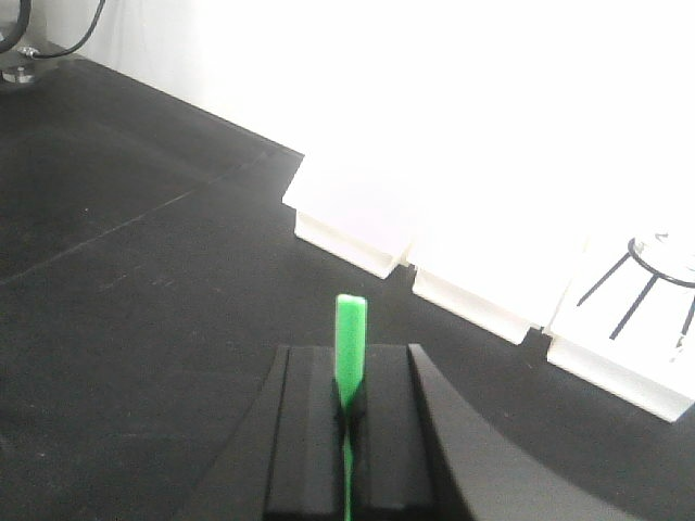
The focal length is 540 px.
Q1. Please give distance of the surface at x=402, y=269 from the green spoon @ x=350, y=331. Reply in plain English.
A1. The distance is about 54.8 cm.

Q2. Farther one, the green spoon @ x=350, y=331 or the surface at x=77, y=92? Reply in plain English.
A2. That would be the surface at x=77, y=92.

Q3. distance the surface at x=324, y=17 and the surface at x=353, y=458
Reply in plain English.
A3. They're about 74.8 cm apart.

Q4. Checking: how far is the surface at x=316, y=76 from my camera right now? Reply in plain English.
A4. That's 79.2 cm.

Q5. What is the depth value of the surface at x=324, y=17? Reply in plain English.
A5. About 74.9 cm.

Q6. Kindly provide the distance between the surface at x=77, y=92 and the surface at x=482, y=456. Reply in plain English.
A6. Somewhere around 95.0 cm.

